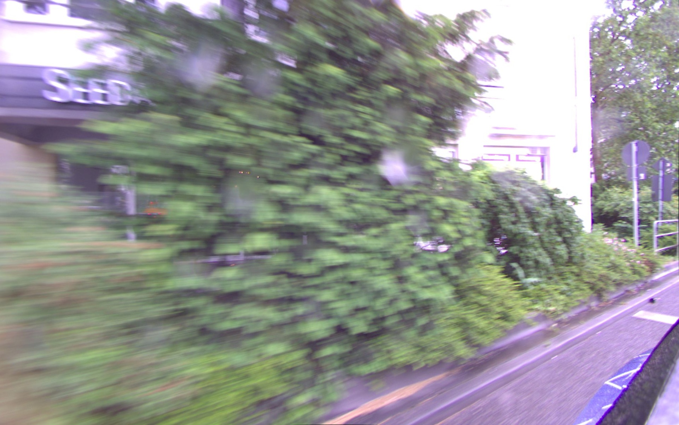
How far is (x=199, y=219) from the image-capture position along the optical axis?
6.68 feet

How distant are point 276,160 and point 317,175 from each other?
1.13 ft

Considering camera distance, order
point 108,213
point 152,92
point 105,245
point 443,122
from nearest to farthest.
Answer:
point 105,245 → point 152,92 → point 108,213 → point 443,122

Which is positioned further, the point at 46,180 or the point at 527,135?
the point at 527,135

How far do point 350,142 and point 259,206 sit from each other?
88cm

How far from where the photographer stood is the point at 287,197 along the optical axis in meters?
2.28

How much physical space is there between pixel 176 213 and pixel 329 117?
118 centimetres

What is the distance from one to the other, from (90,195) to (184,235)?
0.63 metres

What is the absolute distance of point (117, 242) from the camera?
7.51 ft

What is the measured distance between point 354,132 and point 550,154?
412 inches

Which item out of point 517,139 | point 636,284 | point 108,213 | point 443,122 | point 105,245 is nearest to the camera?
point 105,245

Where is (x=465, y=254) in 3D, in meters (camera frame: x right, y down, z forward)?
(2.12, 0.71, 5.69)

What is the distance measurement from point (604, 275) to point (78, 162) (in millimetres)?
6971

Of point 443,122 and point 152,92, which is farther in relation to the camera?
point 443,122

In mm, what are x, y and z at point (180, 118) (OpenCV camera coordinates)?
(-996, -560, 2270)

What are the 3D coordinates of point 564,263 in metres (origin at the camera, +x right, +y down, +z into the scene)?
(3.51, 0.81, 5.36)

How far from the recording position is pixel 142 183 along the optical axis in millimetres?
1958

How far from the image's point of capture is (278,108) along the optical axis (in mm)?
2829

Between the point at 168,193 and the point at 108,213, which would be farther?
the point at 108,213

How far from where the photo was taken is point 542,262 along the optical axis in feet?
15.6

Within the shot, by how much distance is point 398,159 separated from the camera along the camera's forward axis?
2797 mm

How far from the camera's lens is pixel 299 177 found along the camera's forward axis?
2.40 m

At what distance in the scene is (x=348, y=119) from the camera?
2.45 meters
